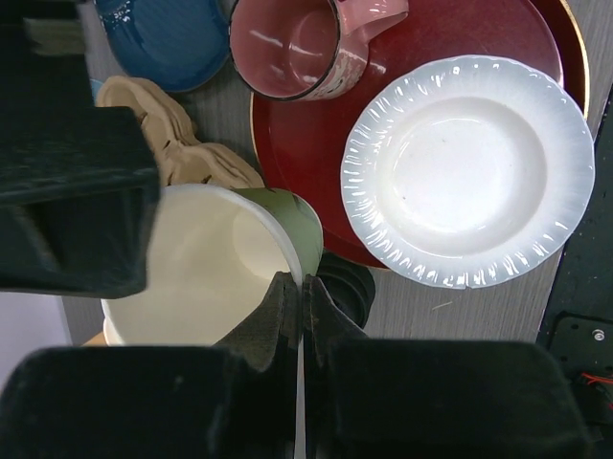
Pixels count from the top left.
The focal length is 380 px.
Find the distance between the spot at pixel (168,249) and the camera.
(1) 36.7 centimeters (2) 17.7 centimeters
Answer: 2
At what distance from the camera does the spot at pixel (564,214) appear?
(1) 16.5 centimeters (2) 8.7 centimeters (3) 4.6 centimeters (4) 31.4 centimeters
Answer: 4
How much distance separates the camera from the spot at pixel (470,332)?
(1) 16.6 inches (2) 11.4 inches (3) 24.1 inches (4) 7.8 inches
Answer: 1
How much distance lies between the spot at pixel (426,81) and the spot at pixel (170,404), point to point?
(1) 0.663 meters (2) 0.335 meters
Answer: 2
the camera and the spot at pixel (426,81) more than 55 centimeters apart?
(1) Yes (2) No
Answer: 2
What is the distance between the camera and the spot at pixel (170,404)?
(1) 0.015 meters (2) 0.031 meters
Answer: 2
